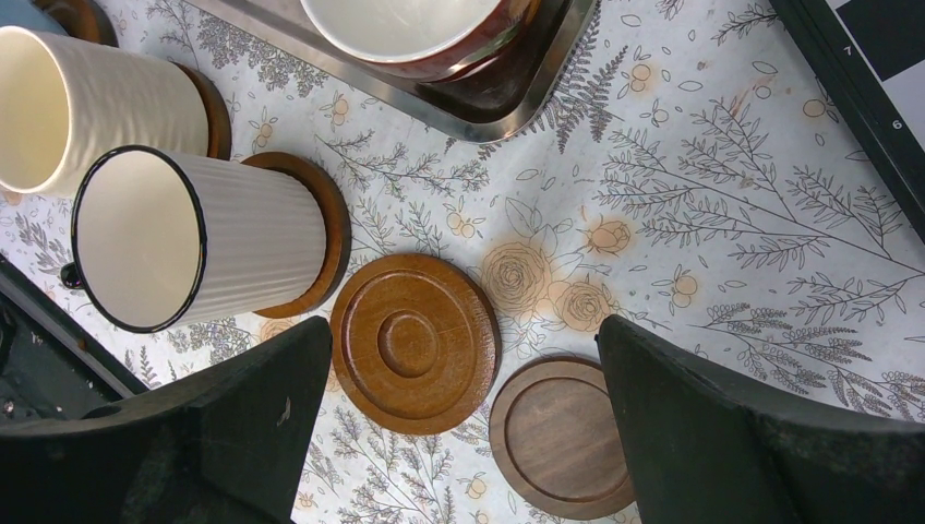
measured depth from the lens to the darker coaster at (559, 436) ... 25.8 centimetres.
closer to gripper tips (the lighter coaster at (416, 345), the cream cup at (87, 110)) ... The lighter coaster.
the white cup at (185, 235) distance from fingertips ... 19.4 centimetres.
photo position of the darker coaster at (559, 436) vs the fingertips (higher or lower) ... Lower.
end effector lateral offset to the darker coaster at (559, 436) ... 5.1 centimetres to the right.
